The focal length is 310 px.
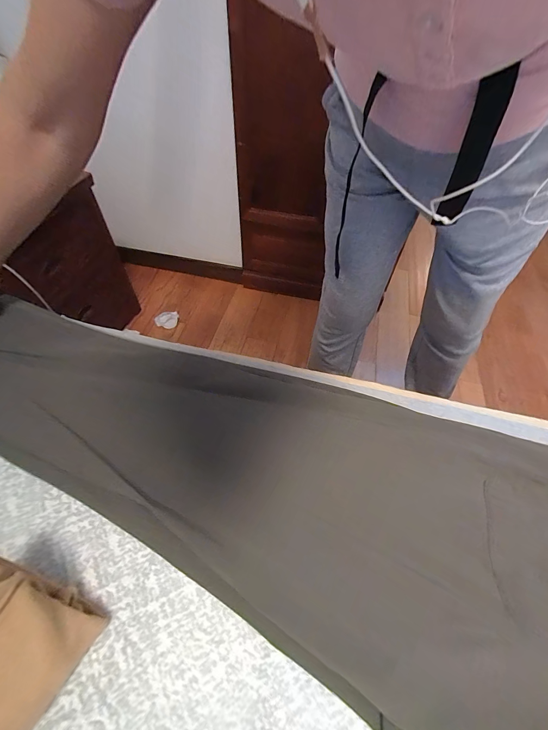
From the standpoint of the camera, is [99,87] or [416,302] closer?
[99,87]

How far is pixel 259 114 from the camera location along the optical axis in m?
0.824

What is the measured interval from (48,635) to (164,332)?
1.101m

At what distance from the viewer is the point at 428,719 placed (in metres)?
0.249

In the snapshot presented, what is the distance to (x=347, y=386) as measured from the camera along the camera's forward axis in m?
0.466

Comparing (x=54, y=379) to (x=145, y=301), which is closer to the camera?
(x=54, y=379)

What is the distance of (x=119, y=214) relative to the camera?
1031 mm

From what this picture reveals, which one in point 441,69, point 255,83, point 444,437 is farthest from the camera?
point 255,83

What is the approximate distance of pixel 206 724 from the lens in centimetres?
25.6

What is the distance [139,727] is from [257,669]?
0.101 meters

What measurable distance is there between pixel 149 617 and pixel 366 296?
58.8 centimetres

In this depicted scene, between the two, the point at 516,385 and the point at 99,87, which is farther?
the point at 516,385

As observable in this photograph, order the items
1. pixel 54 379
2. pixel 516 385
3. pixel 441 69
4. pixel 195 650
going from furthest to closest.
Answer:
pixel 516 385, pixel 54 379, pixel 195 650, pixel 441 69

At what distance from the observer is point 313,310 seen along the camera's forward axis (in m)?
1.286

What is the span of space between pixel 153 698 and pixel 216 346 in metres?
1.029

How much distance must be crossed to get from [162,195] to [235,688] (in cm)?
136.1

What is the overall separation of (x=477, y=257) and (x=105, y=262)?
3.580ft

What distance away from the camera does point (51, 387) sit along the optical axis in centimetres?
46.5

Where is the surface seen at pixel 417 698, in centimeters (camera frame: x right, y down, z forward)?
(11.8, 27.5, 25.6)

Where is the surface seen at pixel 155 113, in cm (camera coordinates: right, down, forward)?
(-40.6, -86.4, 106.9)

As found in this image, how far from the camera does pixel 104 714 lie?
0.843 feet

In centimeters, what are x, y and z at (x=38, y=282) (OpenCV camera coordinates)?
(-59.9, -21.1, 79.1)

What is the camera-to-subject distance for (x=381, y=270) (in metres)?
0.606
